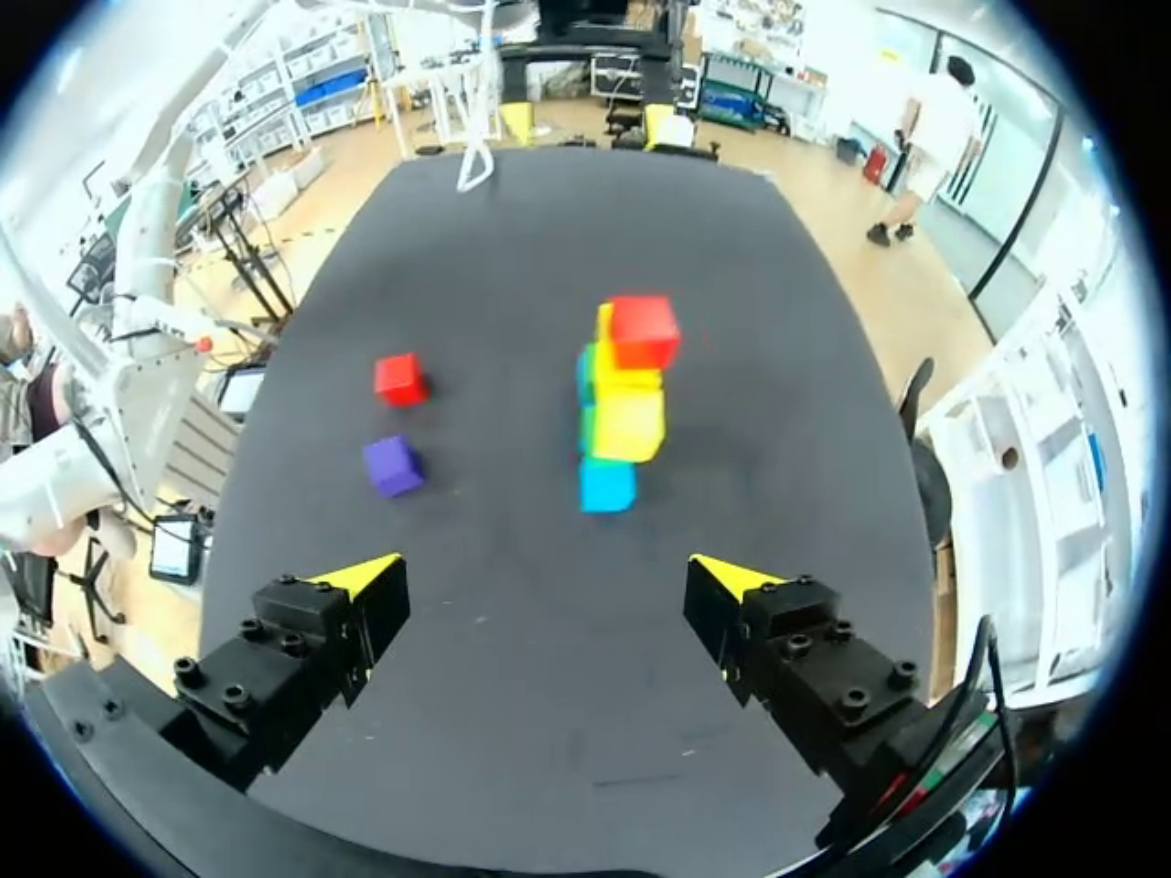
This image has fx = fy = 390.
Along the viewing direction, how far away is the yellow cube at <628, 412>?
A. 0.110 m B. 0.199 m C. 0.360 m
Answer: B.
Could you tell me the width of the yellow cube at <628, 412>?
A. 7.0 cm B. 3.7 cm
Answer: B.
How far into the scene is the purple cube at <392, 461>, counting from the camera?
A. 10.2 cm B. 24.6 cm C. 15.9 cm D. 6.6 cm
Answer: B.
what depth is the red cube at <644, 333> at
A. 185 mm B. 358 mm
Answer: A.
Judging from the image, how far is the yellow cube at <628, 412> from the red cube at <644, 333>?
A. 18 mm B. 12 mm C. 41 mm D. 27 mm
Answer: C.
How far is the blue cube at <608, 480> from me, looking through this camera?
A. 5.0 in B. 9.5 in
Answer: B.
